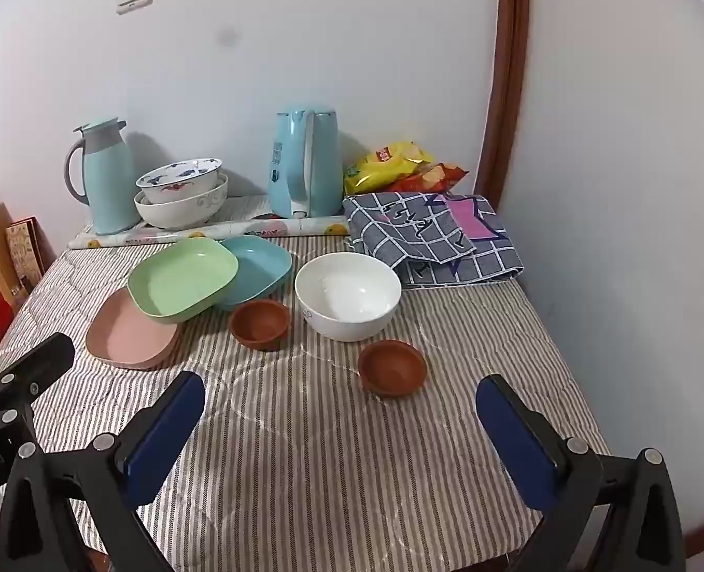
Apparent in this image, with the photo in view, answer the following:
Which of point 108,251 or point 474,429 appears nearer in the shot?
point 474,429

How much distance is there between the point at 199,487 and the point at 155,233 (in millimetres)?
456

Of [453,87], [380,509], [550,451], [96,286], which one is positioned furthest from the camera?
[453,87]

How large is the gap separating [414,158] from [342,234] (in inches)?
8.08

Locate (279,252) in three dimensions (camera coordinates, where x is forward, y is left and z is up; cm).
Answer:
(46.3, 10.7, 4.9)

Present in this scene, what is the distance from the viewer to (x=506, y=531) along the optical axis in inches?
8.03

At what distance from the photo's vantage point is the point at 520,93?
531 mm

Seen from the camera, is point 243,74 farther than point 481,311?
Yes

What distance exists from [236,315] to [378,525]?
274 millimetres

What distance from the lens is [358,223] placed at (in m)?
0.476

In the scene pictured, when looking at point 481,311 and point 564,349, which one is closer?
point 481,311

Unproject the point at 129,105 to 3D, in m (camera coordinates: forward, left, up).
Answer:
(0.489, 0.487, 0.399)

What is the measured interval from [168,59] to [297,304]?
1.906ft

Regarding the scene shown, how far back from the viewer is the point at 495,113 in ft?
1.932

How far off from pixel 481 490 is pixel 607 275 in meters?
0.378

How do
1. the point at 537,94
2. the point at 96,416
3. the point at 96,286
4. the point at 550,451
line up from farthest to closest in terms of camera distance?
the point at 537,94 > the point at 96,286 > the point at 96,416 > the point at 550,451

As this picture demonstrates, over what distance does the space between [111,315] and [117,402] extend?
5.64 inches

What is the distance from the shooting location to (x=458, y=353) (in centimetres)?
37.1

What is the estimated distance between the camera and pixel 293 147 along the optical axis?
0.445 metres

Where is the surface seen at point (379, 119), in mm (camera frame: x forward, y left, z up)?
(614, -61, 356)

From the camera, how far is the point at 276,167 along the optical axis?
0.526 metres

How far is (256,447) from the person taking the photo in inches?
10.46

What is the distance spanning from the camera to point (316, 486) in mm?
243
